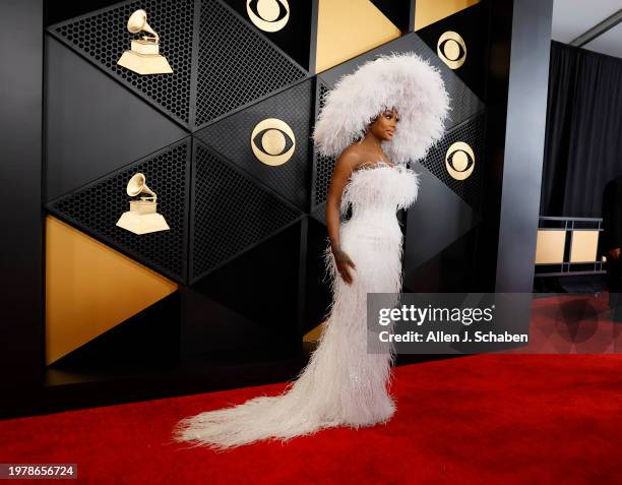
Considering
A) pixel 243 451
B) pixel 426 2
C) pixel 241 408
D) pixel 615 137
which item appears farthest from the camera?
pixel 615 137

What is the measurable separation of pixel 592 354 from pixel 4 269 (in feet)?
12.8

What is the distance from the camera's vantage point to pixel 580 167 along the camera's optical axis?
21.5 ft

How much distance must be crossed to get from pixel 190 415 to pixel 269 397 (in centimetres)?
42

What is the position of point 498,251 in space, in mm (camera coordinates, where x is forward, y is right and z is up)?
(3475, 1436, -70)

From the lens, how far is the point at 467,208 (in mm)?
3553

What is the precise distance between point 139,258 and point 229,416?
1.02 m

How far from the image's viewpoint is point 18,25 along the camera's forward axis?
2033mm

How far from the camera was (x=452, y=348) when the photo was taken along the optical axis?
11.3 ft

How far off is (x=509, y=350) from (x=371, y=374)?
190 centimetres

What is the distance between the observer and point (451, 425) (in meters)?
2.21

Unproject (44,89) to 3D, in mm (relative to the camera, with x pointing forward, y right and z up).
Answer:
(2262, -1330, 760)

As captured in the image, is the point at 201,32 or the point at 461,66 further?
the point at 461,66

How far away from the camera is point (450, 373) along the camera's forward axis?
2.99m

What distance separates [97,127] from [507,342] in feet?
10.6

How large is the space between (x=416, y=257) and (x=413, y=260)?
0.03 m

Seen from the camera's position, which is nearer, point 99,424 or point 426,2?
point 99,424

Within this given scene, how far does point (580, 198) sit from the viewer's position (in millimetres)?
6617

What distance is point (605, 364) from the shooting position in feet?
10.6

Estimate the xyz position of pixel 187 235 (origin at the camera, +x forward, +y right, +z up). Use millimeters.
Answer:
(2674, -728, 42)

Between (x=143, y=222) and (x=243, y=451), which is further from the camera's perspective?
(x=143, y=222)

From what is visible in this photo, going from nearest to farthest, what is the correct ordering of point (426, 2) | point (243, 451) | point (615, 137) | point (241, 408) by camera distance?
point (243, 451), point (241, 408), point (426, 2), point (615, 137)

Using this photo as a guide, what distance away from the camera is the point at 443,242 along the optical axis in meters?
3.46
